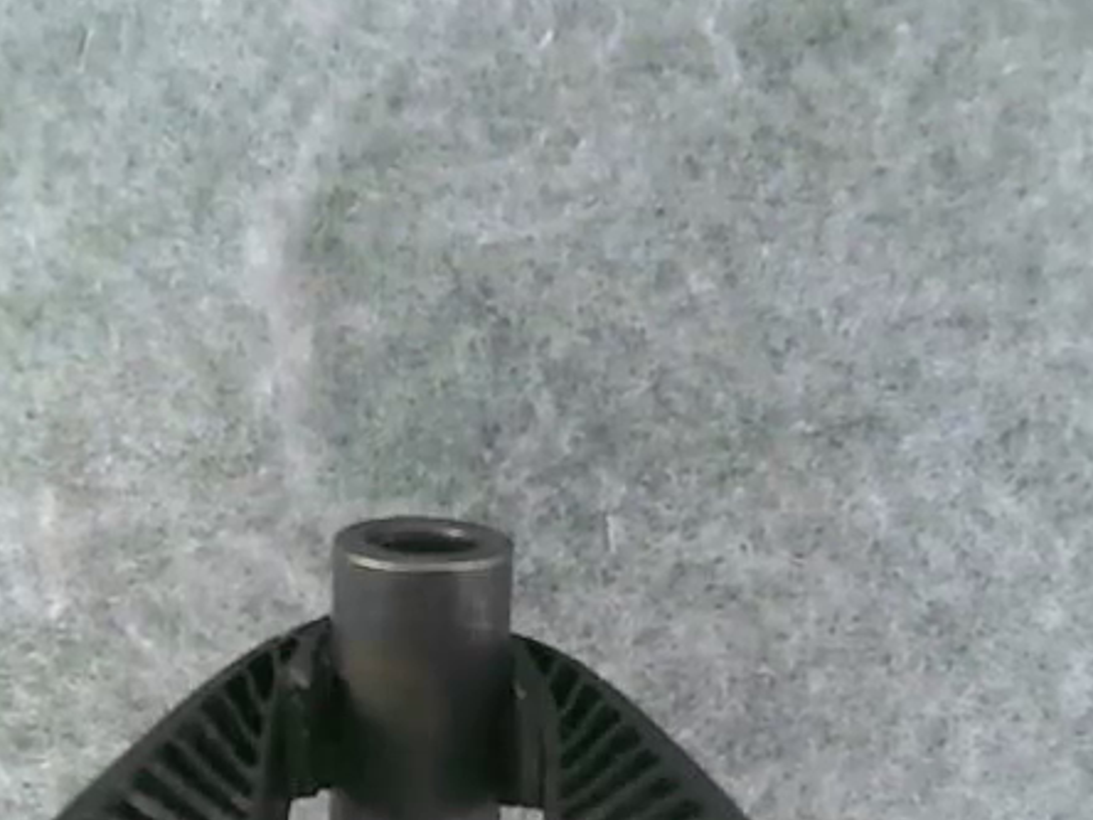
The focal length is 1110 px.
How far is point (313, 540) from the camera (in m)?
0.156
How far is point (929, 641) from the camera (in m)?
0.160
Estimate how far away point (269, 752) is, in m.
0.109
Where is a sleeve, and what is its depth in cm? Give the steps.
Location: (422, 634)
Edges: (339, 704), (514, 701)
Span in pixels = sqrt((514 - 339)**2 + (704 - 701)**2) = 175 px
True span ~ 2.0 cm
Distance = focal length * true span / span in pixels = 1110 * 2.0 / 175 = 12.7 cm
